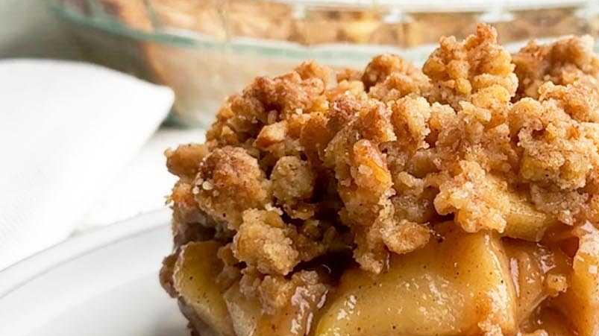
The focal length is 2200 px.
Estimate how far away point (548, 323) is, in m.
0.45
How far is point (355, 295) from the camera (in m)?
0.43
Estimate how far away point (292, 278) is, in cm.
43.4
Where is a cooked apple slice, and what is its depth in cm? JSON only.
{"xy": [423, 296], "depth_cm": 43.0}
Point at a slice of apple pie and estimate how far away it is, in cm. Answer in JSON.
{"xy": [412, 261], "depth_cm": 43.2}
